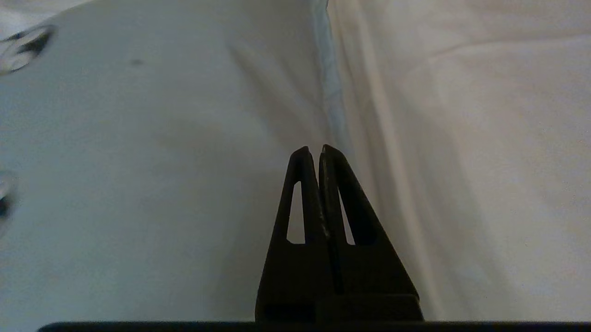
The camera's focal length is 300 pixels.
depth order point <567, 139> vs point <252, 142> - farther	Point <567, 139>.
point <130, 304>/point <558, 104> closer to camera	Point <130, 304>.
